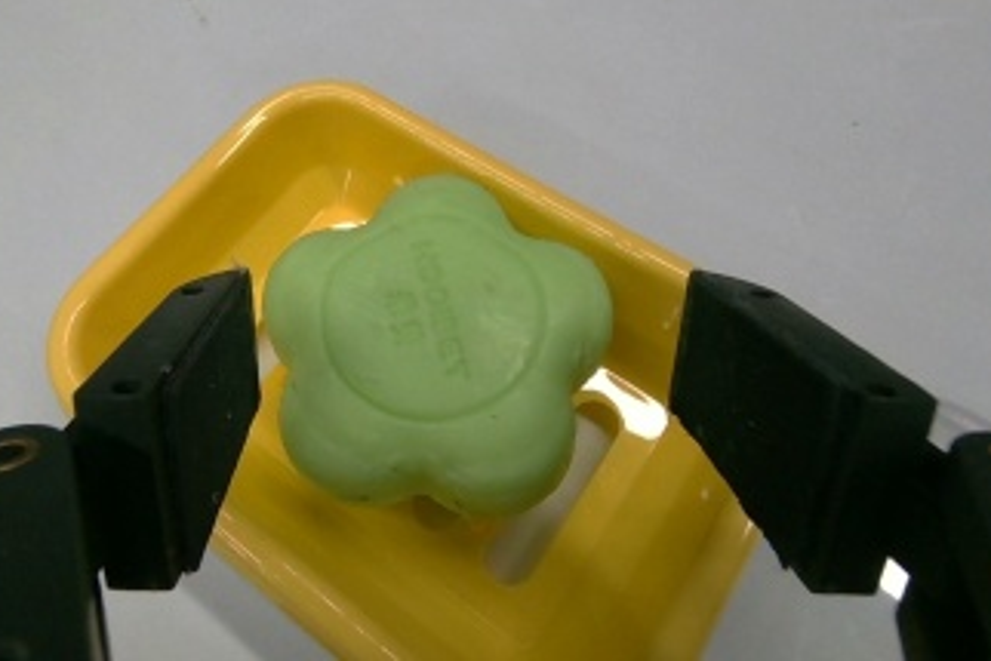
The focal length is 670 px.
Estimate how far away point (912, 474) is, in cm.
6.8
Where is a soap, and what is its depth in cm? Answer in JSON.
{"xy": [438, 315], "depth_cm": 11.4}
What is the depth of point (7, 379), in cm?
16.6
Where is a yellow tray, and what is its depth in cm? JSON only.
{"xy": [383, 576], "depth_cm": 12.7}
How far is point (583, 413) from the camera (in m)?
0.146
